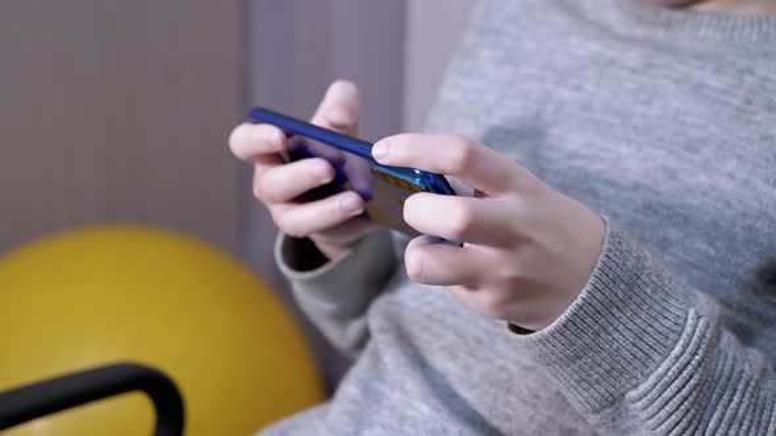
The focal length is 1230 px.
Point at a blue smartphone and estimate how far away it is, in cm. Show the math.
Location: (357, 168)
Endpoints: (251, 110), (454, 195)
Apparent size = sqrt((454 - 251)**2 + (195 - 110)**2) = 220 px
Actual size ~ 13.0 cm
Depth = focal length * actual size / apparent size = 1230 * 13.0 / 220 = 72.7 cm
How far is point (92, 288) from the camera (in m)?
1.065
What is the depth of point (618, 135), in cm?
86.4
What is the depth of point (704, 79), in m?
0.851
